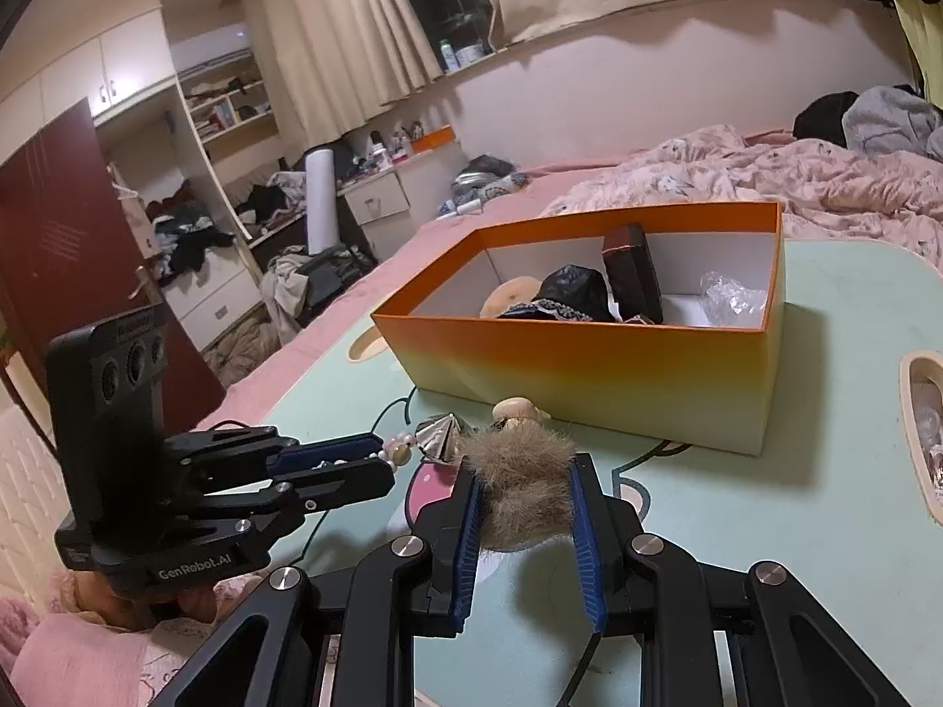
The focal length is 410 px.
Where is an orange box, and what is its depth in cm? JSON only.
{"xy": [697, 386], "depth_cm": 14.9}
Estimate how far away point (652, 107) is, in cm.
118.4
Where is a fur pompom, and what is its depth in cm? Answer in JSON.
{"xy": [519, 463], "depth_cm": 11.0}
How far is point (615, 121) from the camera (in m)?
1.289
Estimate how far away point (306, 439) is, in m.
0.304
